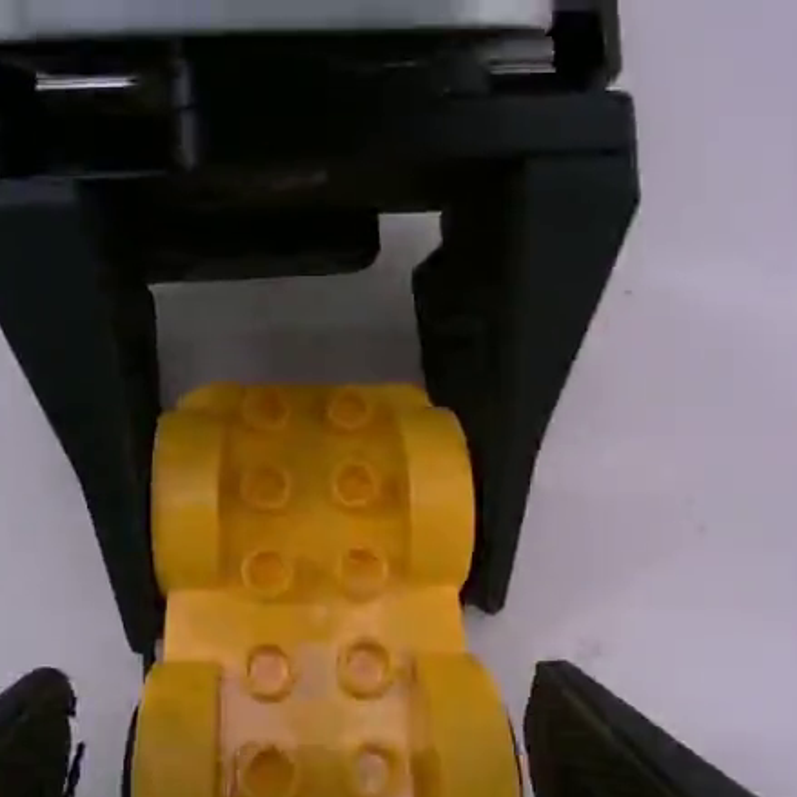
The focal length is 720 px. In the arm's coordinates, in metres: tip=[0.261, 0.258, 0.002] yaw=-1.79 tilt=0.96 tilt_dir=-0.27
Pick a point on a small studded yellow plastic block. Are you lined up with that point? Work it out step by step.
Small studded yellow plastic block: pixel (324, 730)
Going straight down, the gripper lands at: (297, 725)
Error right in the picture ≈ 0.004 m
Error up in the picture ≈ 0.000 m
Picture right, in the arm's axes = (cos(yaw), sin(yaw)) = (cos(-1.79), sin(-1.79)) = (-0.217, -0.976)
Picture up, in the arm's axes = (-sin(yaw), cos(yaw)) = (0.976, -0.217)
Move = error right · picture right + error up · picture up = 0.004 · (-0.217, -0.976) + 0.000 · (0.976, -0.217) = (-0.001, -0.004) m
Goal = tip + move = (0.261, 0.258) + (-0.001, -0.004) = (0.260, 0.254) m
Distance to move = √((-0.001)² + (-0.004)²) = 0.004 m
Lined up (within 0.02 m)? 0.004 < 0.02, so yes
